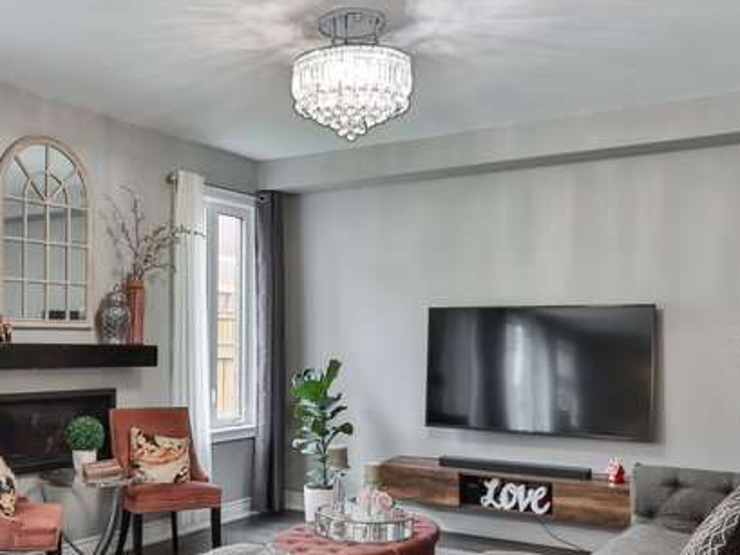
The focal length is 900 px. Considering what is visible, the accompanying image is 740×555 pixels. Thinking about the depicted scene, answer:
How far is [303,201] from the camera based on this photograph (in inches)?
269

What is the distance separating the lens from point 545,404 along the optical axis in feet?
18.9

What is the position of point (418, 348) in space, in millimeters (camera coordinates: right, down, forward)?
(316, 497, 6314)

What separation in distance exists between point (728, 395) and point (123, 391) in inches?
137

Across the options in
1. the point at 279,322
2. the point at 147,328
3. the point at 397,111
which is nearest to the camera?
the point at 397,111

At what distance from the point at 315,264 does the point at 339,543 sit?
3200 millimetres

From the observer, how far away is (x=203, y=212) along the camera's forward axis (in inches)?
233

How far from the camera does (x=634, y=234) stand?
5747mm

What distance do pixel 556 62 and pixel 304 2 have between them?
145cm

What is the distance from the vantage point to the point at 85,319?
505 centimetres

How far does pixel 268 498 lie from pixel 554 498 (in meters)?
2.05

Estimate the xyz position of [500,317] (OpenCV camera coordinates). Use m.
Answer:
(0.81, 0.27, 5.97)

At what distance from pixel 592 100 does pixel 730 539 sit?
326 centimetres

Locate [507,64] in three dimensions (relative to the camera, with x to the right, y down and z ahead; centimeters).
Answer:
(63, -100, 456)

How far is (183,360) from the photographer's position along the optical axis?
5605mm

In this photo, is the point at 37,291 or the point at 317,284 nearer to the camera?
the point at 37,291

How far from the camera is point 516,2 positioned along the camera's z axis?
377 centimetres

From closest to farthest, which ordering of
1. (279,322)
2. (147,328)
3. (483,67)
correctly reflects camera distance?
(483,67)
(147,328)
(279,322)

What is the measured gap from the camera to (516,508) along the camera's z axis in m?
5.59

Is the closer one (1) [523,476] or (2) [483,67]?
(2) [483,67]

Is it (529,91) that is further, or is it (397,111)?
(529,91)

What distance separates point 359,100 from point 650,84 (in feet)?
6.48

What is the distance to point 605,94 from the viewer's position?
5212 mm
